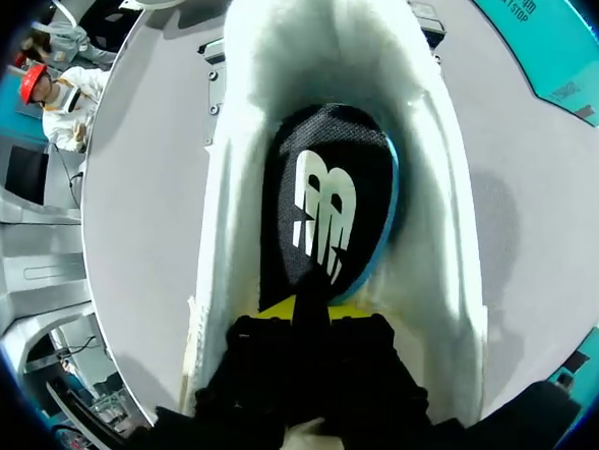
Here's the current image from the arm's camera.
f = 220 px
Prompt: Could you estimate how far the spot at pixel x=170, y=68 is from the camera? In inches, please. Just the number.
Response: 6.6

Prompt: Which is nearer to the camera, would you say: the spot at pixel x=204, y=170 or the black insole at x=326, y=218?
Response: black insole at x=326, y=218

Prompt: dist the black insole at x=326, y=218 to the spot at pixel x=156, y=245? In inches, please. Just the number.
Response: 6.4

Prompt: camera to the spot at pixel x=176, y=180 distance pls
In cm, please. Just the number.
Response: 16.1

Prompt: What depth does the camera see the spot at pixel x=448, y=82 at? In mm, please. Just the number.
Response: 116

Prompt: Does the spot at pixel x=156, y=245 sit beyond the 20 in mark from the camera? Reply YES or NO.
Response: NO

